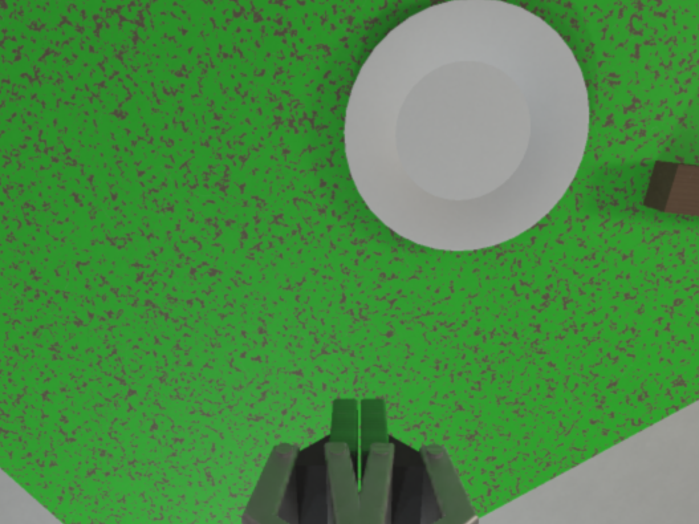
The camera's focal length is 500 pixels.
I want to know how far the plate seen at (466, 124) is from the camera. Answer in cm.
Close to 42.5 cm.
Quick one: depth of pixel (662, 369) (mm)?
Somewhere near 492 mm.
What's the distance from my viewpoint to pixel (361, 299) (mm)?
476 mm.
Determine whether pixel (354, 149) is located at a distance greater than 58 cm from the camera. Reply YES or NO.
NO
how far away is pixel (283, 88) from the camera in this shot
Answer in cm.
It's about 42.3 cm away.
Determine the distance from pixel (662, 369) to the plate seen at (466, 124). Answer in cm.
They're about 31.2 cm apart.
